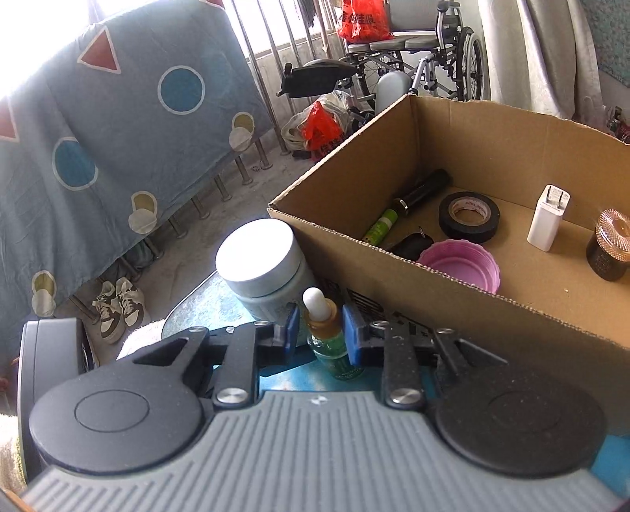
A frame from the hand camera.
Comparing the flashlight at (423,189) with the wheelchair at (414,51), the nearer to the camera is the flashlight.
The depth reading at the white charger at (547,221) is 215 mm.
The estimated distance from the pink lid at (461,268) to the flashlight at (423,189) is 111 mm.
